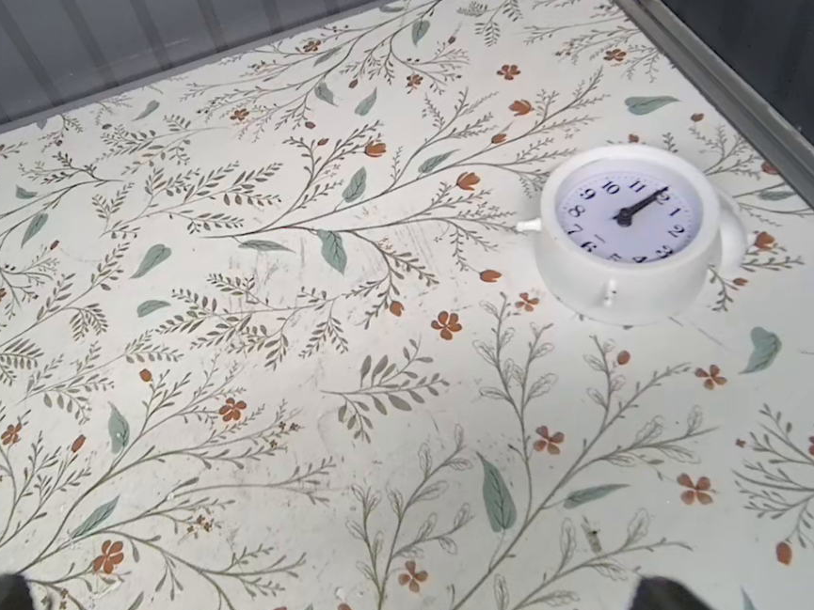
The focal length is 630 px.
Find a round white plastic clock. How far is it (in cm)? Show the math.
Pixel: (636, 226)
Opposite edges: (552, 294), (700, 173)
Size in pixels = sqrt((700 - 552)^2 + (294 - 173)^2) = 191 px
Actual size: about 9.4 cm
Depth = focal length * actual size / size in pixels = 630 * 9.4 / 191 = 31.0 cm
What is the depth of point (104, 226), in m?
0.461
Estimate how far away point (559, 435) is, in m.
0.303
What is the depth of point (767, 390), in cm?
29.5
